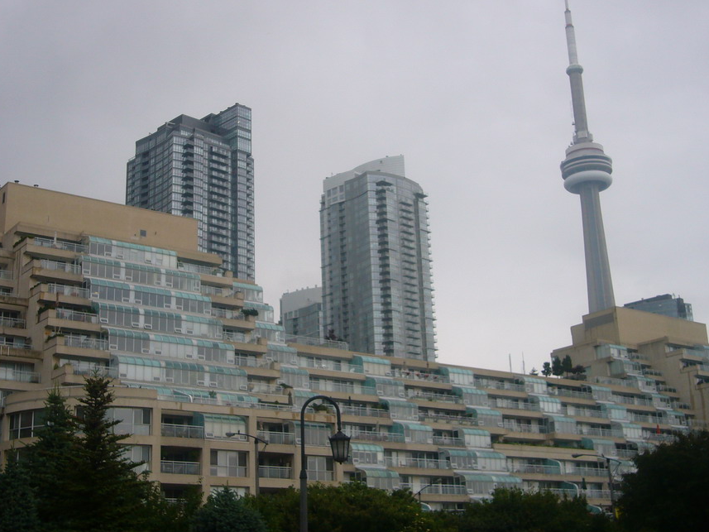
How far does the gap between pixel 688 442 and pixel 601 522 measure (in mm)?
8191

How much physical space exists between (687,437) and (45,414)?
42.5 meters

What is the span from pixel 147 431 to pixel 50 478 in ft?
94.6

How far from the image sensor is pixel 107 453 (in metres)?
44.8

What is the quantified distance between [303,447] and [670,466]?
123ft

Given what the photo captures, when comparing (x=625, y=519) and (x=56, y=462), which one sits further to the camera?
(x=625, y=519)

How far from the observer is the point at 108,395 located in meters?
47.2

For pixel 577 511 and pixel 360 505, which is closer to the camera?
pixel 360 505

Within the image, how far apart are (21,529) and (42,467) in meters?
8.55

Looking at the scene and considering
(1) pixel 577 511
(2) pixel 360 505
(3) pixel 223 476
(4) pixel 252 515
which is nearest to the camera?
(4) pixel 252 515

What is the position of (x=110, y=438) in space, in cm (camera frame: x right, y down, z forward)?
(-1090, 768, 4537)

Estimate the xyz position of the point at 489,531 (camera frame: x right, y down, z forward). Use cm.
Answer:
(783, 1543, 5957)

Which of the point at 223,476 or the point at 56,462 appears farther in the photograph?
the point at 223,476

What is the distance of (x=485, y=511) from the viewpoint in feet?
205

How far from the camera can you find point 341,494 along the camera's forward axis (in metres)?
54.4

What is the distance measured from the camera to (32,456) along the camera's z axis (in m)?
54.7

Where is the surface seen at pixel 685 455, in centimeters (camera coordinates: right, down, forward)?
(2094, 1199, 6513)

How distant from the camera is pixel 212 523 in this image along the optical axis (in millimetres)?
42756

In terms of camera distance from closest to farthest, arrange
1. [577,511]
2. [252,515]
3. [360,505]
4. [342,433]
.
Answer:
1. [342,433]
2. [252,515]
3. [360,505]
4. [577,511]

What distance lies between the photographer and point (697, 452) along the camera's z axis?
6584cm

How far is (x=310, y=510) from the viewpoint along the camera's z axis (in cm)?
5245

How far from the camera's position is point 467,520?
60790 mm

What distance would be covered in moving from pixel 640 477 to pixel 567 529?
7.35 metres
